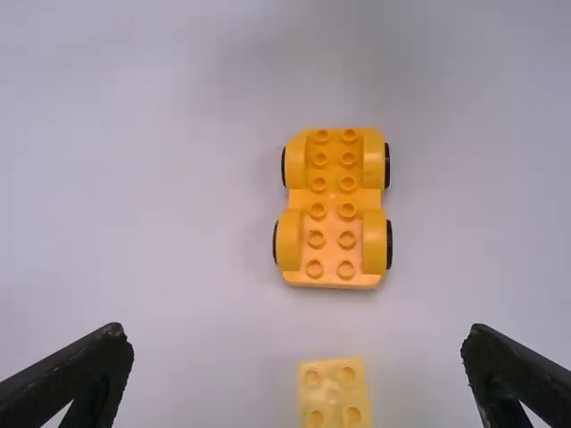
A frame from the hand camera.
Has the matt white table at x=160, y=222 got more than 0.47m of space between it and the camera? No
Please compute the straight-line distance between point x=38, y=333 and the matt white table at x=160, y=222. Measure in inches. Approximately 3.9in
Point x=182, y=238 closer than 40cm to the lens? Yes
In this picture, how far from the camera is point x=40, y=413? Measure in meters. Approximately 0.063m
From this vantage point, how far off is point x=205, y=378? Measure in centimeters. Approximately 18.6cm
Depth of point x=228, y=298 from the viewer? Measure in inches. Approximately 7.9in
